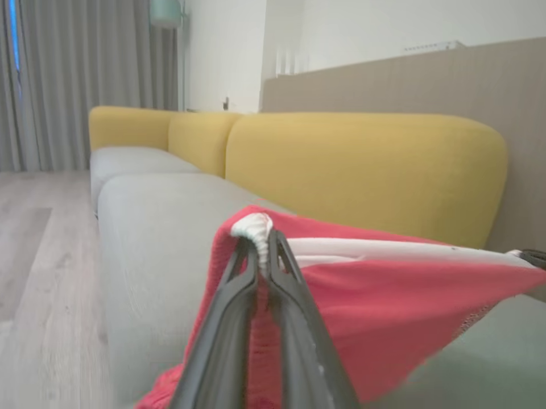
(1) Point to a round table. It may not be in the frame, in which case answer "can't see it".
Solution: can't see it
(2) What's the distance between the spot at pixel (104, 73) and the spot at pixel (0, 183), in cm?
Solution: About 143.7 cm
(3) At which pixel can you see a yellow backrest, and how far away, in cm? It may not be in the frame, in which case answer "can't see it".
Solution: (369, 171), 74.5 cm
